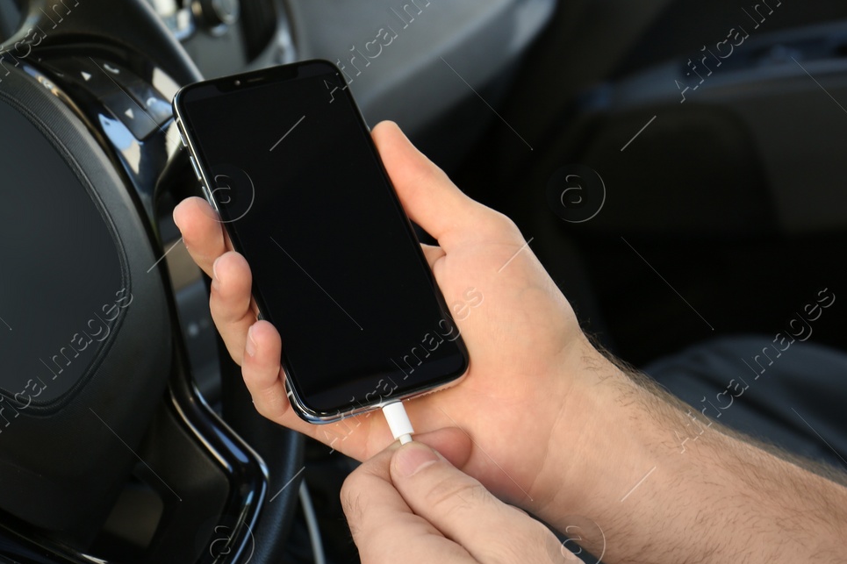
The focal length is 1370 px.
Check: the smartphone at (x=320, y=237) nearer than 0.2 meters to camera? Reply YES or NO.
NO
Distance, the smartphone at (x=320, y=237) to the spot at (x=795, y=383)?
0.355 meters
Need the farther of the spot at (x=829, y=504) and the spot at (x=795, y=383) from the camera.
the spot at (x=795, y=383)
